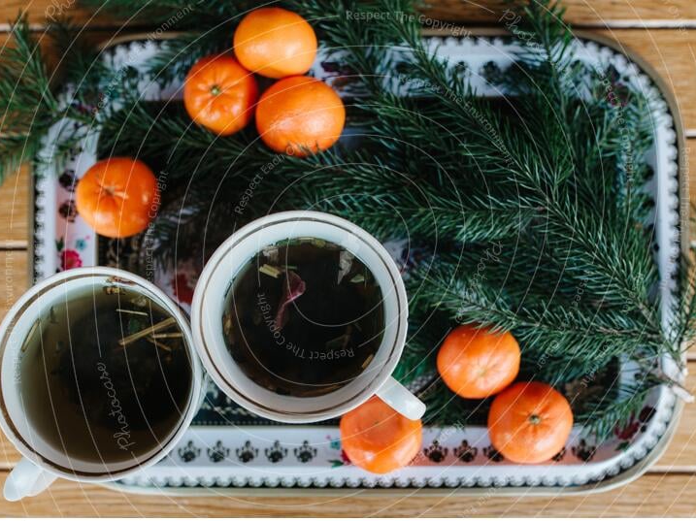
Next, the distance between the tea leaf floating at (289, 295) and the white enamel tray at (440, 447).
Roughly 14.0 cm in a straight line.

Say how far the white ceramic cup at (284, 403) is from the cup rim at (2, 347).
Around 14.0 cm.

Tell me the distance between the surface at (357, 370) and the dark herbal tea at (106, 374).
roughly 13.4 cm

At what distance from the camera does the white enamel tray appear?
It's roughly 50.4 cm from the lens.

Would the white ceramic cup at (284, 403) be more than 25 cm from the camera in this shot?
Yep.

Distance from camera to the surface at (517, 342): does it exceed 40 cm?
Yep.

